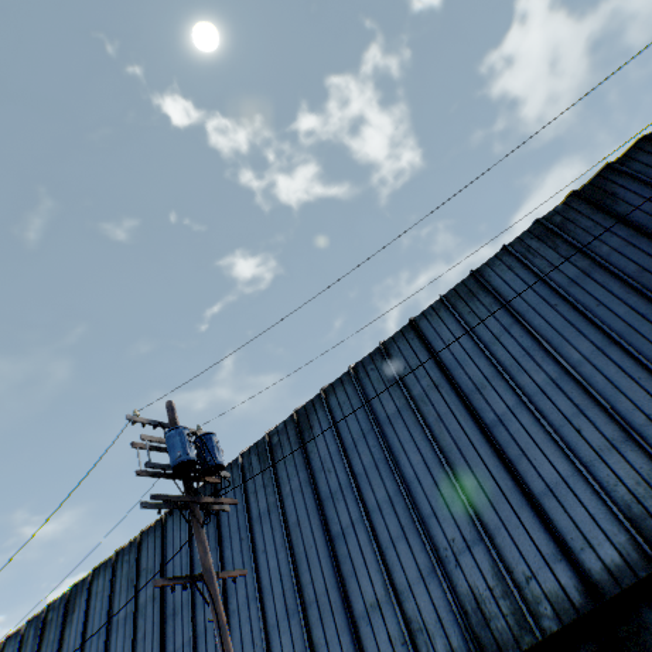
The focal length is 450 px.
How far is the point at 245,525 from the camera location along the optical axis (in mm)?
16672

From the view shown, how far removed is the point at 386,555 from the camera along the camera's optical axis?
12.9 meters

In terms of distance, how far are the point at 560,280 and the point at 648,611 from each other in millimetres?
8458

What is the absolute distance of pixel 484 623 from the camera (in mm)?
10648

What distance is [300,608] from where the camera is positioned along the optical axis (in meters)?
13.6

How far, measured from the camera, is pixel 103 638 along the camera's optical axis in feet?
59.9

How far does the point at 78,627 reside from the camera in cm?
1949

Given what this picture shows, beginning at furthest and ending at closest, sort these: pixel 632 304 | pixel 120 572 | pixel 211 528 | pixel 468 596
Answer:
1. pixel 120 572
2. pixel 211 528
3. pixel 632 304
4. pixel 468 596

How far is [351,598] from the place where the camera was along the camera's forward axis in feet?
42.4

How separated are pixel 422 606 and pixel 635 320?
922 cm

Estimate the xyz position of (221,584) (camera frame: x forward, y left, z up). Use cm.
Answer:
(1586, 340, -852)

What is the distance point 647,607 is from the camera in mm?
9041

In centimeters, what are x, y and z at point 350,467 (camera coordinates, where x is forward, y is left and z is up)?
(1509, -84, -458)

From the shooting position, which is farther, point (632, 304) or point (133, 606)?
point (133, 606)

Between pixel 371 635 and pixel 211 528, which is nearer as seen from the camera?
pixel 371 635

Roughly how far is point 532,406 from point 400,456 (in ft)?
13.9

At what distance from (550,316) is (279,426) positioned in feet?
35.1

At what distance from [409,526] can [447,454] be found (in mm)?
2225

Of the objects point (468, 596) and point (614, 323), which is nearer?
point (468, 596)

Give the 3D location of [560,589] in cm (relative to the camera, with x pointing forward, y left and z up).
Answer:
(1002, -517, -573)

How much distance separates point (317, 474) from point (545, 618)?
25.5 ft

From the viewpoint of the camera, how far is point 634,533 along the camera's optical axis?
9538 mm

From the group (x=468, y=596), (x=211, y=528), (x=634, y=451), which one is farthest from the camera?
(x=211, y=528)
